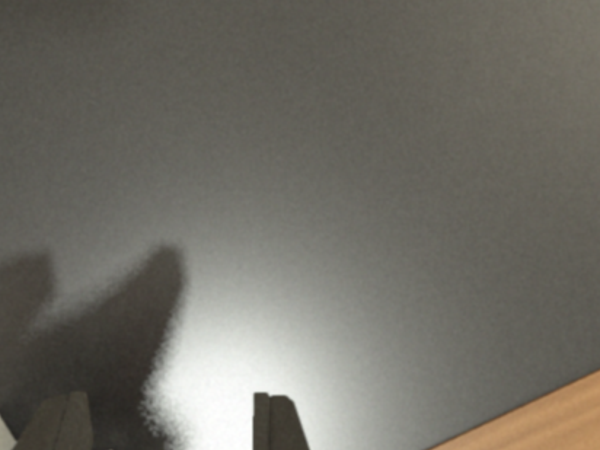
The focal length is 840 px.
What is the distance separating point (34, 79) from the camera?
13.9cm

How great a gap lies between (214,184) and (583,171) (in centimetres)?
7.0

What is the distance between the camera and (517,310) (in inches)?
6.21

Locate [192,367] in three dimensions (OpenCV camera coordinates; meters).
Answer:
(-0.019, 0.025, 0.145)

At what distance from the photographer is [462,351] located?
0.155 metres

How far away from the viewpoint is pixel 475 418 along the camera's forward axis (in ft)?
0.511

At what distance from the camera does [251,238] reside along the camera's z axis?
0.482ft

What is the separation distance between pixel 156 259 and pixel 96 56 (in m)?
0.036

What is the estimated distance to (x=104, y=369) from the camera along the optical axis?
141mm

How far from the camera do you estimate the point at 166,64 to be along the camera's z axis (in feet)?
0.472

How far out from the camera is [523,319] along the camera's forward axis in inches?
6.22

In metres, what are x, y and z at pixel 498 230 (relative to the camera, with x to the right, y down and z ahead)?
(0.037, 0.001, 0.157)

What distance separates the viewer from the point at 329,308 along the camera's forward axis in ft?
0.492

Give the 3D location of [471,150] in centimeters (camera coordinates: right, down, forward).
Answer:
(3.1, -1.3, 15.6)
